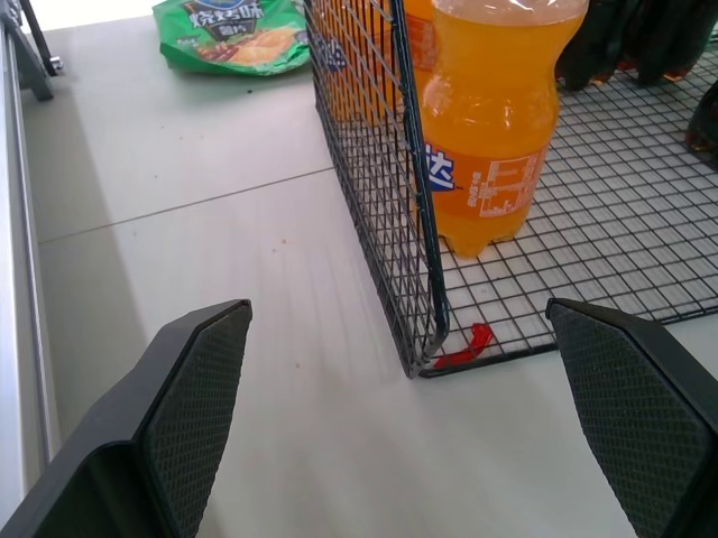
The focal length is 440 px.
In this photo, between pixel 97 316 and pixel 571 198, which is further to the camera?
pixel 571 198

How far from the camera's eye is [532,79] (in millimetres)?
174

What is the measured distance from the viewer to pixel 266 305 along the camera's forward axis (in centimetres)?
22.9

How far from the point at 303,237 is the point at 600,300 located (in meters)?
0.16

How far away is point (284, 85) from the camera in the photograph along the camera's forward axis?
0.37 m

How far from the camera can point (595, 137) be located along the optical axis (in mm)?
323

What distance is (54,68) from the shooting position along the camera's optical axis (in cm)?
38.2

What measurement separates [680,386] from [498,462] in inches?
4.75

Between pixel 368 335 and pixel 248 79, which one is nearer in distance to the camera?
pixel 368 335

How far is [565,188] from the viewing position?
0.28 metres

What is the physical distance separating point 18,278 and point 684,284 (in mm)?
295

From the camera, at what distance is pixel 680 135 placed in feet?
1.04

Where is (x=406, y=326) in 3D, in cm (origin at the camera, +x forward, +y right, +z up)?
(18.9, 2.0, -2.3)

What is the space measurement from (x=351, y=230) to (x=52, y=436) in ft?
0.58

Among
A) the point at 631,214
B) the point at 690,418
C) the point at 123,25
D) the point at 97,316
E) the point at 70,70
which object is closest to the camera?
the point at 690,418

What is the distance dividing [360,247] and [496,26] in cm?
12.9

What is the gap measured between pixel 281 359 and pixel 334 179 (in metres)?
0.13

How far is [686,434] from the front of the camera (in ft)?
0.20

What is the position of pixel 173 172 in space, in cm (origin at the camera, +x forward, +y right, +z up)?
(29.9, -12.5, 6.7)

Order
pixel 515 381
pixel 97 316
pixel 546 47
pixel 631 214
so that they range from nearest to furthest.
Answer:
1. pixel 546 47
2. pixel 515 381
3. pixel 97 316
4. pixel 631 214

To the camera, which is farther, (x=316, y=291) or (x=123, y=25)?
(x=123, y=25)

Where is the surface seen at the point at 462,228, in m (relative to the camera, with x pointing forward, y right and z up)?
(0.227, 0.053, 0.022)

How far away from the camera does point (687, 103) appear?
34.7cm
